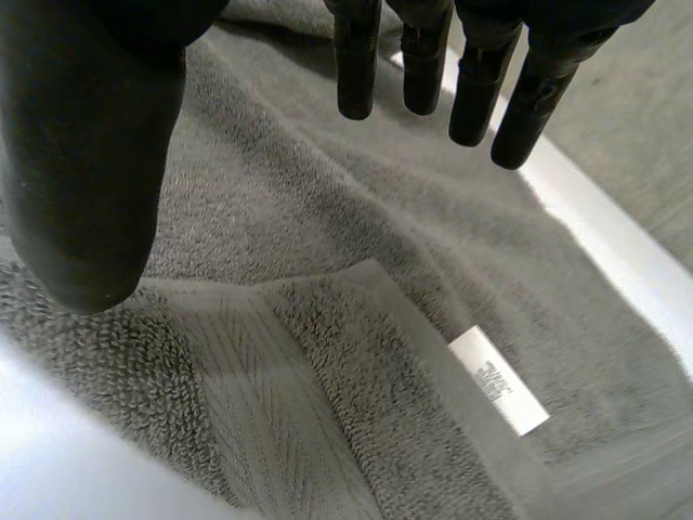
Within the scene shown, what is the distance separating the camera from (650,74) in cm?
55.8

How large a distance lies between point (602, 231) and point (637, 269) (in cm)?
6.1

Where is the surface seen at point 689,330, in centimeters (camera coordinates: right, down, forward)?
(33.7, 7.2, 41.1)

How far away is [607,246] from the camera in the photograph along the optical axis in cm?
47.6

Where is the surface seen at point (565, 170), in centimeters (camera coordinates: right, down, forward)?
(31.7, -12.2, 60.2)

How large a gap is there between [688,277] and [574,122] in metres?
0.27

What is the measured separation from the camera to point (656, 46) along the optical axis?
0.55m

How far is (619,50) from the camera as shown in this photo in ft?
1.94

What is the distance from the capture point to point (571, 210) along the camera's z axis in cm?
51.0

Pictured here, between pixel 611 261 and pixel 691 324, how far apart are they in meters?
0.09

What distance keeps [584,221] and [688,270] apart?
151mm

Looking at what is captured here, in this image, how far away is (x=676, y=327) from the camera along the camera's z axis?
406 mm

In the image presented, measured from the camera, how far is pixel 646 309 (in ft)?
1.34

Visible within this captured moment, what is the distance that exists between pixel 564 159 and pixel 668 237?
0.575 ft

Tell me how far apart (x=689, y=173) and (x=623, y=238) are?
0.392ft

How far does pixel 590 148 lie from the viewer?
61.9 cm

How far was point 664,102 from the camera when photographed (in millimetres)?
544

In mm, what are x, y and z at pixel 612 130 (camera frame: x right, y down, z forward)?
(380, -177, 596)
